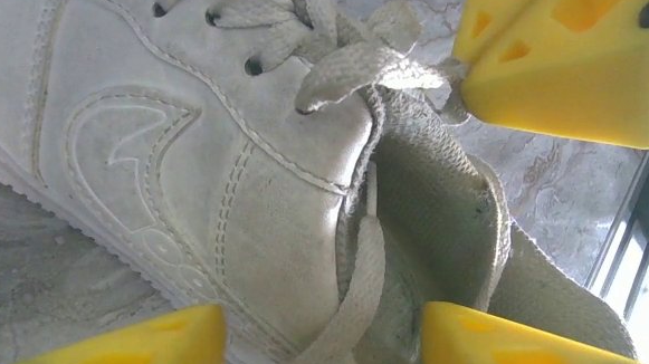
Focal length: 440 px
Does the white sneaker near (144, 119) lie on the left-hand or right-hand side of the gripper? -> left
wrist view, how much up or down to line the jaws with the white sneaker near (144, 119)? Roughly is fine. Say it as you would aloud. -> four centimetres up
gripper pushed 4.6 centimetres where it points... still short of the white sneaker near (144, 119)? Answer yes or no. -> no
